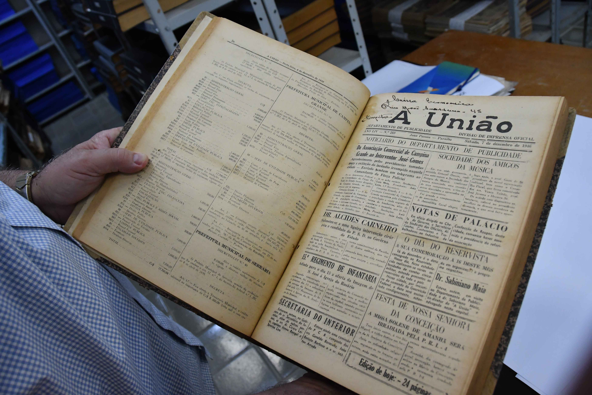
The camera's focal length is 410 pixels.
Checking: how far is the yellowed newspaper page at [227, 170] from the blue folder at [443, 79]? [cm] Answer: 45 cm
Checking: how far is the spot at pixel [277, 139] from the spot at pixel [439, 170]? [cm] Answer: 19 cm
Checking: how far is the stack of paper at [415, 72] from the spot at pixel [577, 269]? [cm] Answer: 47 cm
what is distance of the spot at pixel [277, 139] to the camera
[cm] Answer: 50 cm
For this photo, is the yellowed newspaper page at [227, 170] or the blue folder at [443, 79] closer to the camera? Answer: the yellowed newspaper page
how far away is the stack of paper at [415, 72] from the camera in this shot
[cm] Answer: 79 cm
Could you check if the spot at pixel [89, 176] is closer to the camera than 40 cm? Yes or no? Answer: no
